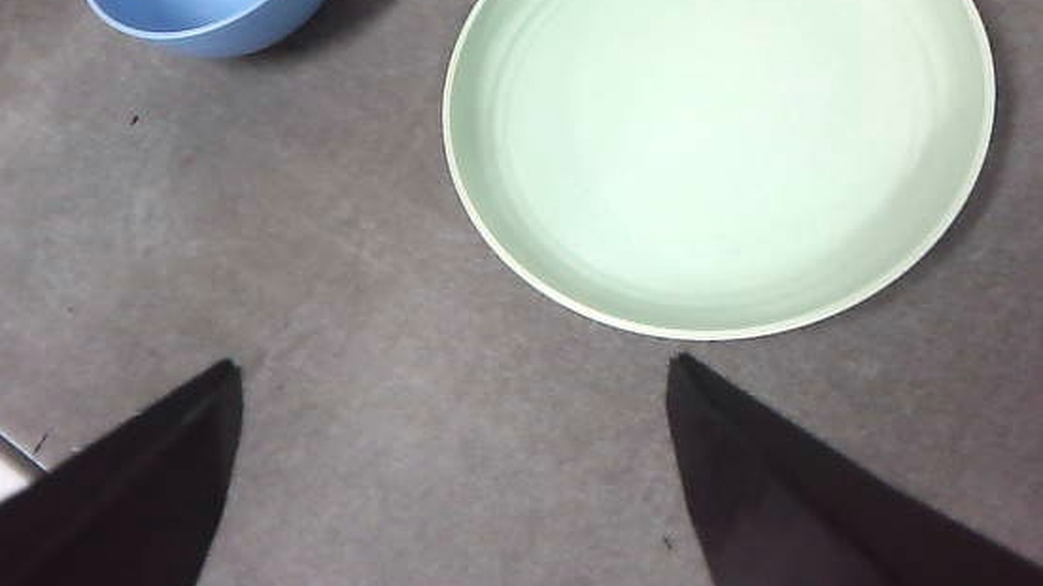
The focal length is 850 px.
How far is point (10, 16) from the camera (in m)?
0.48
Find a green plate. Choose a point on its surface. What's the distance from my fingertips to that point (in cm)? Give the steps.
Where the fingertips would meet: at (460, 385), depth ≈ 12.3 cm
Green plate: at (717, 103), depth ≈ 34.2 cm
Ahead = object depth − fingertip depth = 34.2 − 12.3 = 21.9 cm
Right of the fingertips ≈ 10.5 cm
Down from the fingertips ≈ -6.1 cm
Total distance = √(ahead² + right² + down²) = √(21.9² + 10.5² + (-6.1)²) = 25.0 cm
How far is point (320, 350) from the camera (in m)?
0.35
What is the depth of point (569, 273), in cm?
32.6
